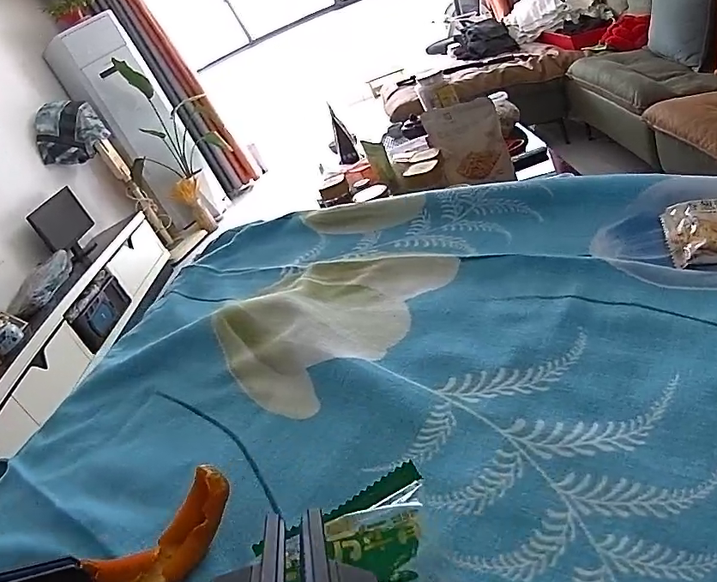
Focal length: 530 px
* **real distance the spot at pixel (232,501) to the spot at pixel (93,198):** 10.5 ft
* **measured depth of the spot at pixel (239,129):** 13.2 ft
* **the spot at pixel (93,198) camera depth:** 9.6 ft
